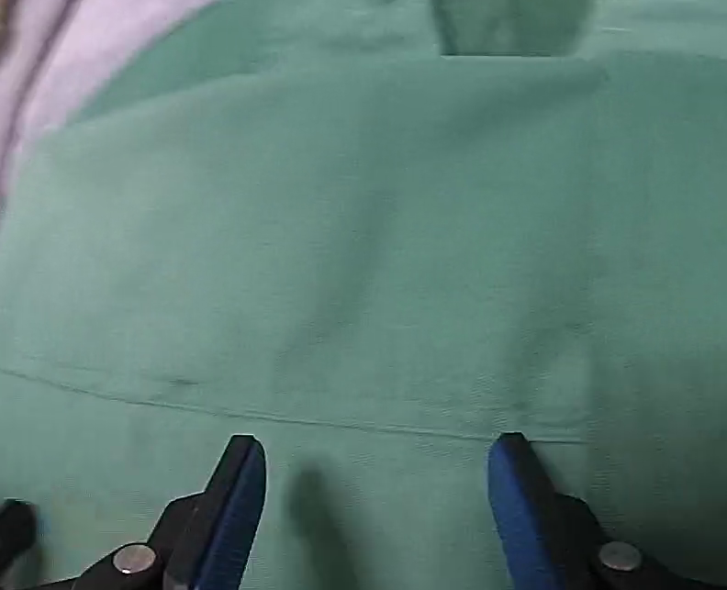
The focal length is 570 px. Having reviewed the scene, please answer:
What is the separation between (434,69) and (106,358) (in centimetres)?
14.0

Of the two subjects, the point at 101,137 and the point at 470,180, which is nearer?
the point at 470,180

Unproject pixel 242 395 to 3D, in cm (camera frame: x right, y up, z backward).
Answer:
(-3.3, -2.7, -15.1)

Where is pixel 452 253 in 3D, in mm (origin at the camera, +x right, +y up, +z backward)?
(22, 10, -140)

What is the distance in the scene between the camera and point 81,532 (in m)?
0.164

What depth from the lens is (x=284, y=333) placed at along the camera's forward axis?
15.1 centimetres

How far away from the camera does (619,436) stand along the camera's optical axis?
0.111 m

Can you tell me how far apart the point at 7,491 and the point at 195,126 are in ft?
0.526

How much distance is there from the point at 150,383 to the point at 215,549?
97 mm

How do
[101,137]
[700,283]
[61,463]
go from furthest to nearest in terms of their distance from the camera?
[101,137] > [61,463] > [700,283]

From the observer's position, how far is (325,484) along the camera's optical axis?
133mm

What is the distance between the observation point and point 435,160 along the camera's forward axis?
0.150 meters

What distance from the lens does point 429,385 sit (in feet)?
0.430

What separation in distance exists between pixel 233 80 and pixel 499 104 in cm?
9.7

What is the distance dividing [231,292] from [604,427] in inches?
4.22

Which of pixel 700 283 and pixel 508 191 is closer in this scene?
pixel 700 283

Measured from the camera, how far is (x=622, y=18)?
5.50 inches

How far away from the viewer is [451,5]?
0.168 metres

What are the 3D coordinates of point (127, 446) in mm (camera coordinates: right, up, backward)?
(-75, -48, -164)

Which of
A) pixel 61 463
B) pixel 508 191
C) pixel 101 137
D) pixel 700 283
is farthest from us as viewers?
pixel 101 137

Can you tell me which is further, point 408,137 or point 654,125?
point 408,137

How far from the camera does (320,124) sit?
0.165 meters

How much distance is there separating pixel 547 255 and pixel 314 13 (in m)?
0.116
